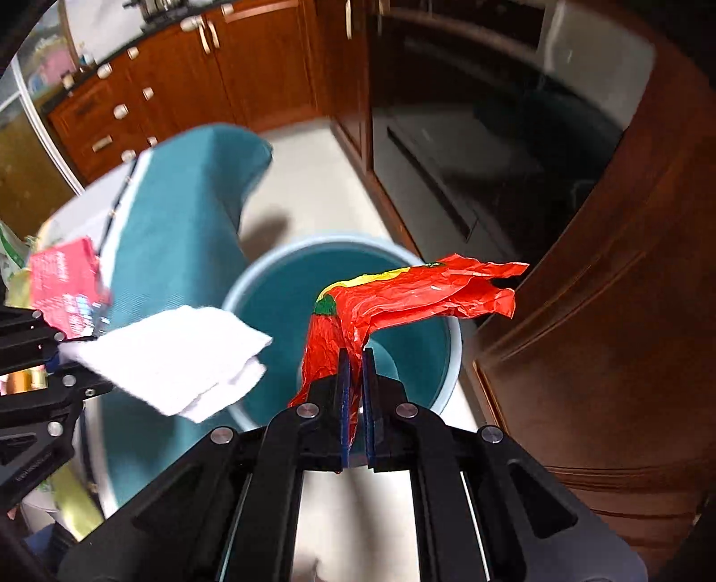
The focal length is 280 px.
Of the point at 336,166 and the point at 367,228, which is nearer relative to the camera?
the point at 367,228

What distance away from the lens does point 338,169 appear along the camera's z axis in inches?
40.30

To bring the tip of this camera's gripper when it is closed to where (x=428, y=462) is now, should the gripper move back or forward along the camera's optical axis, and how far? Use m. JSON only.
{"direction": "back", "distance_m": 0.074}

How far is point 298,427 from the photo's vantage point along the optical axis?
6.9cm

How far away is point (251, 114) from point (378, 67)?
2.492ft

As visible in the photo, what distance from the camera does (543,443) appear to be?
0.994ft

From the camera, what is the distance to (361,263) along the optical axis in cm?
31.3

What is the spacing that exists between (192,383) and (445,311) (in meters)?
0.14

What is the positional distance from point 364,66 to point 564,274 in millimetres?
642

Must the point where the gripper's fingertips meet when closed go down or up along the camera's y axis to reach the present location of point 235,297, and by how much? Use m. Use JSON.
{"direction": "up", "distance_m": 0.029}

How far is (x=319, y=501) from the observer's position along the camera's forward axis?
499 millimetres

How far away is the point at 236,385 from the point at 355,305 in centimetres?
8.6

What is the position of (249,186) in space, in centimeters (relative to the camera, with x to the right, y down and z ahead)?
(-21.4, -21.1, 50.6)

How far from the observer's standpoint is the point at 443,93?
1.025 feet

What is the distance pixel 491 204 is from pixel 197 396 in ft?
1.23

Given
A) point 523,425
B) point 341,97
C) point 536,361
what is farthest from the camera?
point 341,97

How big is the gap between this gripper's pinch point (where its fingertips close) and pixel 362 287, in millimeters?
38

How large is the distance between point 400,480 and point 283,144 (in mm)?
1362

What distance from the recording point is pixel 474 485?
57mm

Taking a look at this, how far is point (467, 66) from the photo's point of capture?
0.773ft

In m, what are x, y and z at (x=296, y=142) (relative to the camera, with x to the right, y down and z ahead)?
(-0.274, -0.696, 1.151)

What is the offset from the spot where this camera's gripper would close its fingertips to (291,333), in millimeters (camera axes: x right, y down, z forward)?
(-98, 31, 287)

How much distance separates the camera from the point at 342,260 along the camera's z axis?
322mm

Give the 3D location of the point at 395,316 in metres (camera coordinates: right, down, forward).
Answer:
(0.019, 0.012, 0.124)

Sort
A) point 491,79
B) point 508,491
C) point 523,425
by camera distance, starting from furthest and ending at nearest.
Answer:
1. point 523,425
2. point 491,79
3. point 508,491

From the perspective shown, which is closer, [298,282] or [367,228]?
[298,282]

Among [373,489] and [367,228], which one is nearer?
[373,489]
